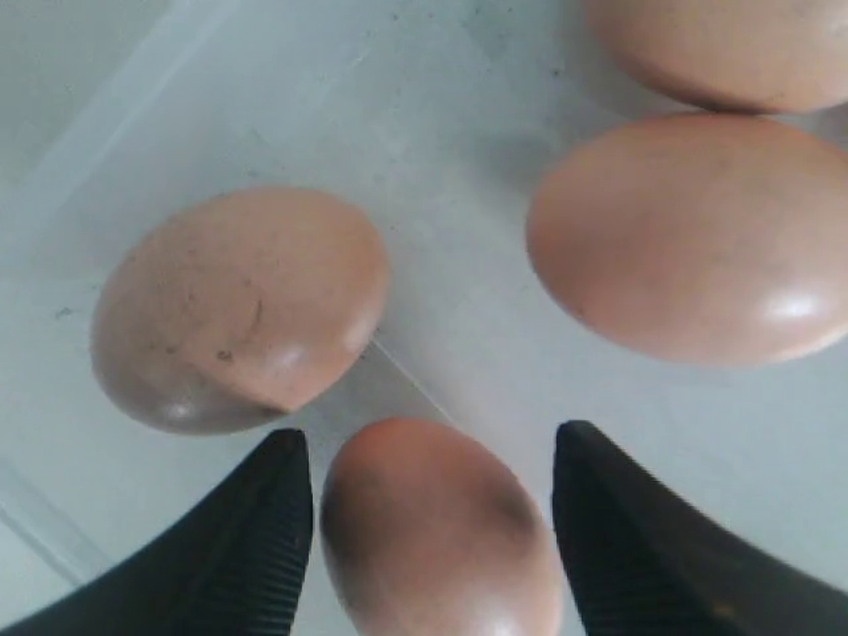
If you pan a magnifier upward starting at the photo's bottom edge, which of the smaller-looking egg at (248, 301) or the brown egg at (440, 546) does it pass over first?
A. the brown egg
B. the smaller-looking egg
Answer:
A
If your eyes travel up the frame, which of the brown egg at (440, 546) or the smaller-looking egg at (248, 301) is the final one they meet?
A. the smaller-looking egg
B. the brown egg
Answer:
A
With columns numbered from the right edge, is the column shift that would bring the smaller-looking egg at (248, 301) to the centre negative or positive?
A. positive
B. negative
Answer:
B
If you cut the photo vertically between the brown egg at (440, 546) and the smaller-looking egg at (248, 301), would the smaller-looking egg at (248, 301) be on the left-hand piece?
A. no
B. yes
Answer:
B
